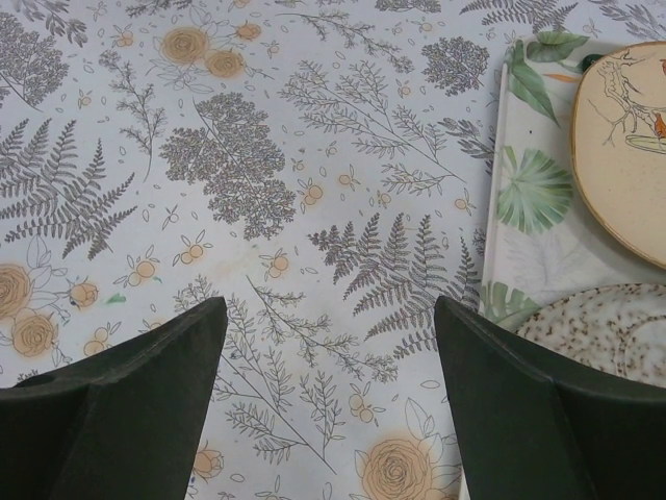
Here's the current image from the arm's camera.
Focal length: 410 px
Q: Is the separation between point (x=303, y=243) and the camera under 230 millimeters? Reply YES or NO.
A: NO
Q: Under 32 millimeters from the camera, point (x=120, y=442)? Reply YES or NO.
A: NO
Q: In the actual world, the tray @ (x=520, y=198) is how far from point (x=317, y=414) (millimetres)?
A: 209 millimeters
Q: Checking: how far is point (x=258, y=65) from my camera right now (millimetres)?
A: 341 millimeters
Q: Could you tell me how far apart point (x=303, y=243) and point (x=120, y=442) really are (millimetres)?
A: 222 millimeters
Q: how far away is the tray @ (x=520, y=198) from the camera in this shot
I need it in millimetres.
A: 300 millimeters
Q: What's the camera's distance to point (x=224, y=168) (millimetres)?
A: 310 millimeters
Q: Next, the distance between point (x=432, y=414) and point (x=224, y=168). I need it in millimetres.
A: 227 millimeters
